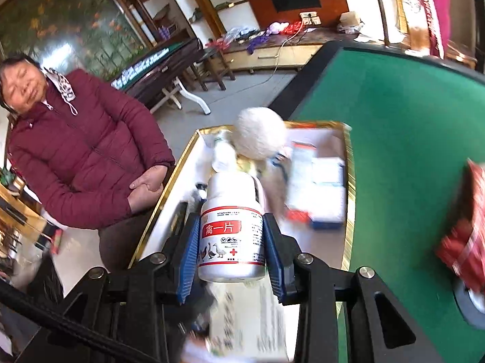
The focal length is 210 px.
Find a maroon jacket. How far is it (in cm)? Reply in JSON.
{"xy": [80, 163], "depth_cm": 45.7}
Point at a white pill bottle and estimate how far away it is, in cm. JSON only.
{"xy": [231, 251], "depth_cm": 9.2}
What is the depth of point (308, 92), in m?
0.353
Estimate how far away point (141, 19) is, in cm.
217.4
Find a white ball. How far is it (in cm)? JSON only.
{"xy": [260, 134], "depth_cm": 22.2}
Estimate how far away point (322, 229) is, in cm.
17.2
